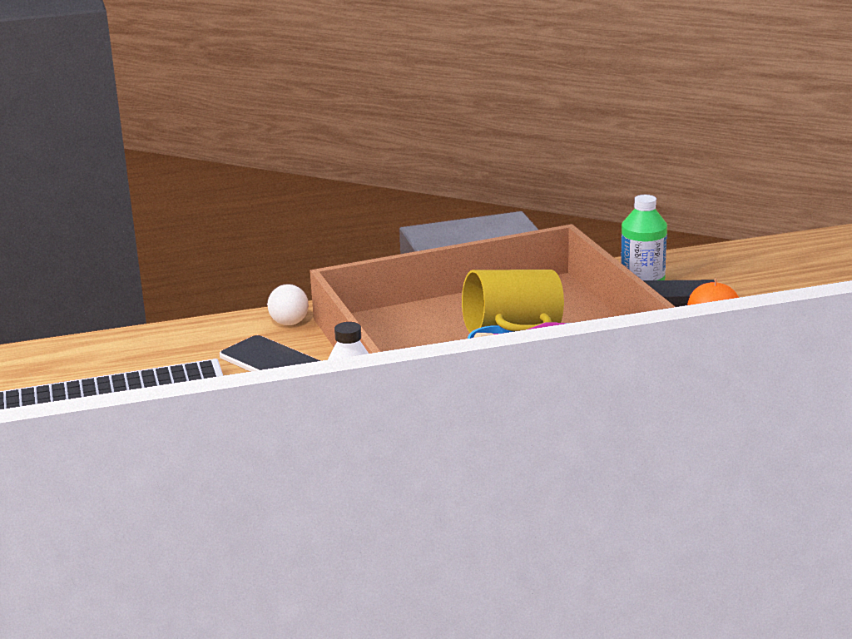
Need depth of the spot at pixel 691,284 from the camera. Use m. 2.11 m
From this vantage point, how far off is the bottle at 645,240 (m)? 2.12 m
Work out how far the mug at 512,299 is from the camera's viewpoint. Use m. 1.88 m
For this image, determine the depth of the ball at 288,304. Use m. 2.05 m
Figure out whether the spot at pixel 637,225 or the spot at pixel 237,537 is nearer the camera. the spot at pixel 237,537
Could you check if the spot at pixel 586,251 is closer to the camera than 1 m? no
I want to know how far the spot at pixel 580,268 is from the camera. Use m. 2.17 m
